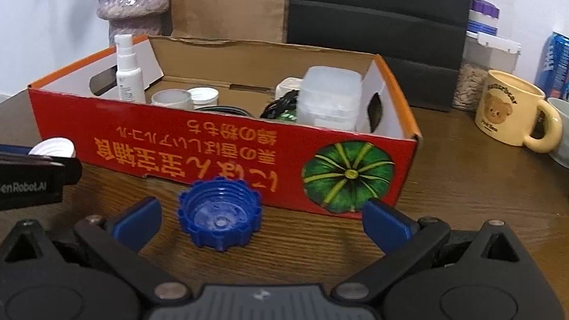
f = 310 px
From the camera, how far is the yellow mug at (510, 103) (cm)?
30 cm
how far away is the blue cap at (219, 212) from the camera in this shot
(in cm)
20 cm
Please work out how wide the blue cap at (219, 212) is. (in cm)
5 cm
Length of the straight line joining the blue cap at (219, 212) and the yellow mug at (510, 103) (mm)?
372 mm
